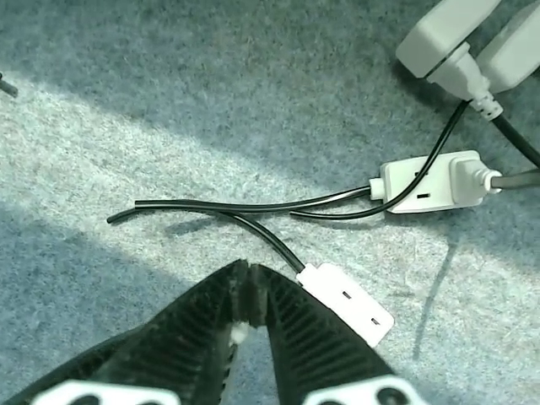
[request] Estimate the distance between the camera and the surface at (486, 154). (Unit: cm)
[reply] About 19.1 centimetres from the camera.
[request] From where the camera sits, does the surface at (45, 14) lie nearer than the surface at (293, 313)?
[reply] no
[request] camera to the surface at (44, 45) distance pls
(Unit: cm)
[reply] Close to 18.6 centimetres.
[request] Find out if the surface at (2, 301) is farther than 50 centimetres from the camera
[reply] no
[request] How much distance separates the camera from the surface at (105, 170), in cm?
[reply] Approximately 19.7 centimetres.
